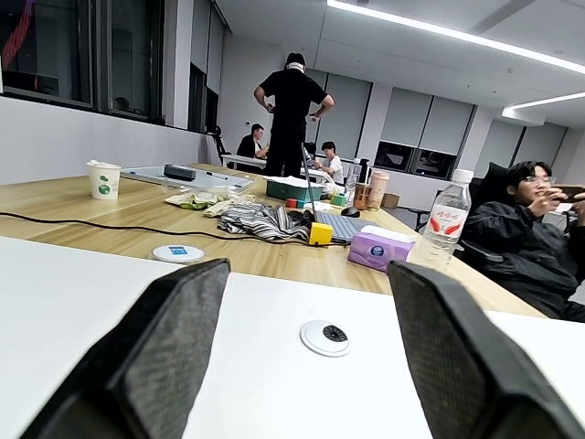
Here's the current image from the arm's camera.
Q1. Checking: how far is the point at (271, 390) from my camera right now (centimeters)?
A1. 22.4

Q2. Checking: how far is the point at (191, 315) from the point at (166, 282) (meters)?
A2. 0.011

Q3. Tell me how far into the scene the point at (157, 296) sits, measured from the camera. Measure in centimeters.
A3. 6.5

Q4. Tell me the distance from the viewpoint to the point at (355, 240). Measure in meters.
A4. 0.583

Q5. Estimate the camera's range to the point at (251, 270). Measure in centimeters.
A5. 44.7

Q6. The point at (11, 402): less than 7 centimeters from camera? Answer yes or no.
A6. no

